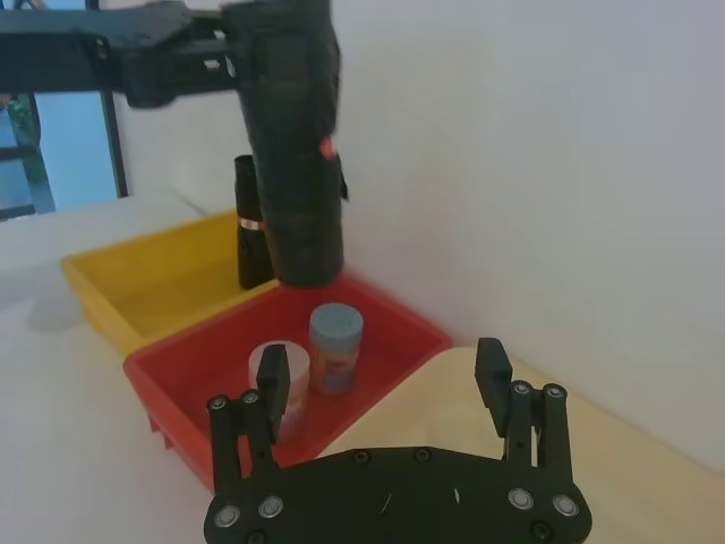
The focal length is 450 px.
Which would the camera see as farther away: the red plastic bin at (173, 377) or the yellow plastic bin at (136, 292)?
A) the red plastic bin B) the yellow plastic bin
B) the yellow plastic bin
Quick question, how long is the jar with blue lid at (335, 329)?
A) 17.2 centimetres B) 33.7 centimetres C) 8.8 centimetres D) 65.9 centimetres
C) 8.8 centimetres
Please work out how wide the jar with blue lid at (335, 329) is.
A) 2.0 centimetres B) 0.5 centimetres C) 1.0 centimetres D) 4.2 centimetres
D) 4.2 centimetres
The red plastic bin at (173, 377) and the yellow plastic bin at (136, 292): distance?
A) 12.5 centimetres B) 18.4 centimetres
B) 18.4 centimetres
